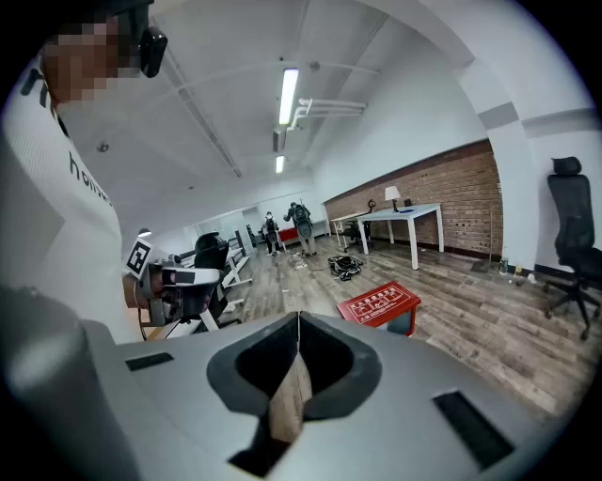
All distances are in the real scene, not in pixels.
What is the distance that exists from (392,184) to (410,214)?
1252 millimetres

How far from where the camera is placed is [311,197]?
18.994 ft

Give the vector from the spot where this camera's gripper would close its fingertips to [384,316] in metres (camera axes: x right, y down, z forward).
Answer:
(0.359, 0.248, 0.400)

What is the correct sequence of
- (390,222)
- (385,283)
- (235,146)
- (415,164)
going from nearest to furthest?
(385,283)
(415,164)
(390,222)
(235,146)

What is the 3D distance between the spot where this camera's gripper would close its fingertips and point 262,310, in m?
1.882

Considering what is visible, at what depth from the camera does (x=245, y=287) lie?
2.711 m

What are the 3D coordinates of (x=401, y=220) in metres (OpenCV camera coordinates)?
(1.960, -0.465, 2.397)

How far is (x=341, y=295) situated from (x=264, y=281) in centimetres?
166.3

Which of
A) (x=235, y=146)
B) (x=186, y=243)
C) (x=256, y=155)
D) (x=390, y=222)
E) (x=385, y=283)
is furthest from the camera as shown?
(x=186, y=243)

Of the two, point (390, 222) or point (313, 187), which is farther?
point (313, 187)

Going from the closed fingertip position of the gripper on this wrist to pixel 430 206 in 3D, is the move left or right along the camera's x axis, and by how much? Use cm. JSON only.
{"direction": "right", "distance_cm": 189.0}

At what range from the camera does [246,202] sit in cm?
546.5

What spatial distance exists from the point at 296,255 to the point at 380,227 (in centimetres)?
235.7

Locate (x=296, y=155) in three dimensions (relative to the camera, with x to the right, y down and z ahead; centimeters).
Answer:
(-10.4, -300.5, 434.8)

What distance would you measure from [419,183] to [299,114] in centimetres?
231.2

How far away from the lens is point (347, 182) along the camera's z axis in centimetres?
358.3

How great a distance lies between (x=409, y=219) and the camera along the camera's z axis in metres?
1.452

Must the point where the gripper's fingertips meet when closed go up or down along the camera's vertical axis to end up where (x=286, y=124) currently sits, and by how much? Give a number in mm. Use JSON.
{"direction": "up", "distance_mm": 2409}

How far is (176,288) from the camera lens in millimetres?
204

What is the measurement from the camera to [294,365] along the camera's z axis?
89.1 centimetres

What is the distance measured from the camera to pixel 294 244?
580.8cm

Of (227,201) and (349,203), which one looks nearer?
(349,203)

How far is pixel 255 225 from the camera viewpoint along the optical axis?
5934 mm

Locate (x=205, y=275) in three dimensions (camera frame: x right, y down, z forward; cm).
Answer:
(-15.4, 5.2, 20.6)

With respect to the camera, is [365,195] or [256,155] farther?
[256,155]

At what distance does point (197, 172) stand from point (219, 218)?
83.98 inches

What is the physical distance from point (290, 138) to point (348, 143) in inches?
56.31
